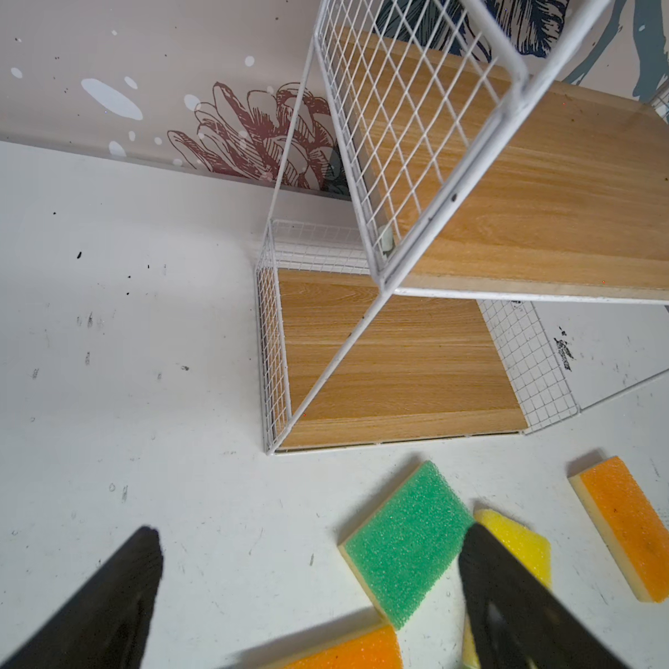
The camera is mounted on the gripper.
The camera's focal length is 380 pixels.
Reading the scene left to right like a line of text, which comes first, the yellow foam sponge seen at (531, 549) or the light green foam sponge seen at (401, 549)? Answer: The light green foam sponge.
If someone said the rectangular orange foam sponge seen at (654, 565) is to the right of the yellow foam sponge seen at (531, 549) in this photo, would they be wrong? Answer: No.
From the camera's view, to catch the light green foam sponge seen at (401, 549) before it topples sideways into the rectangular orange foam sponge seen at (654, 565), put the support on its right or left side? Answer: Right.
